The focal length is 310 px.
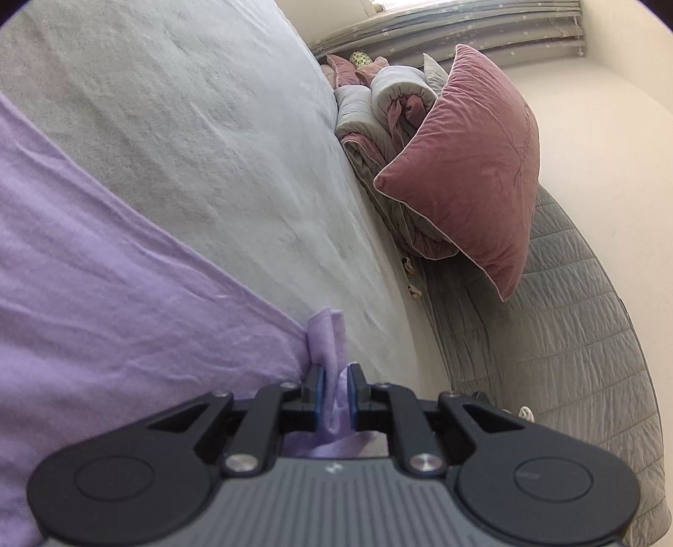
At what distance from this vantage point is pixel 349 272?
31.8cm

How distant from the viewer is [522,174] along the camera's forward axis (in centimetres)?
57.4

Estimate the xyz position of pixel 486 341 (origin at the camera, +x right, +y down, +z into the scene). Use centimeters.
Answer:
(40.2, 11.7, 75.4)

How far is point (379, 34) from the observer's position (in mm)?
1433

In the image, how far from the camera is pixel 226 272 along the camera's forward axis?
135 millimetres

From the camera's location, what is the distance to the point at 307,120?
39.5 cm

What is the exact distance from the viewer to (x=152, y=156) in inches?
4.16

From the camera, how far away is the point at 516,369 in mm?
670

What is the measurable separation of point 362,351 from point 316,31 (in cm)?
209.0

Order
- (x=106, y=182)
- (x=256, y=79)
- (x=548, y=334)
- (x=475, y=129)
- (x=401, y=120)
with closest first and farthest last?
(x=106, y=182)
(x=256, y=79)
(x=475, y=129)
(x=401, y=120)
(x=548, y=334)

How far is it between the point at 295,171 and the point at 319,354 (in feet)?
0.592

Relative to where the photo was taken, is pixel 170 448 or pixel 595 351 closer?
pixel 170 448

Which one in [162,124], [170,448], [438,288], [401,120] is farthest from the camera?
[438,288]

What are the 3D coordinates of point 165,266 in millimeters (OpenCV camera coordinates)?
(-60, -11, 101)

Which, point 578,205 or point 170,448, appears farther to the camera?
point 578,205

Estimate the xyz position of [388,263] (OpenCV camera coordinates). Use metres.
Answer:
(0.095, -0.059, 0.546)

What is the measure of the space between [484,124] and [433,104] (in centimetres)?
13.4

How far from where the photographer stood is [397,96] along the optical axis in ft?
1.988

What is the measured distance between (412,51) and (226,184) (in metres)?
2.179

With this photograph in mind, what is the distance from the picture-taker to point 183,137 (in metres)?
0.129

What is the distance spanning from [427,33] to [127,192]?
2.247 meters

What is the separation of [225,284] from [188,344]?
3.8 centimetres

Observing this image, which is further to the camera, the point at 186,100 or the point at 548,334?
the point at 548,334
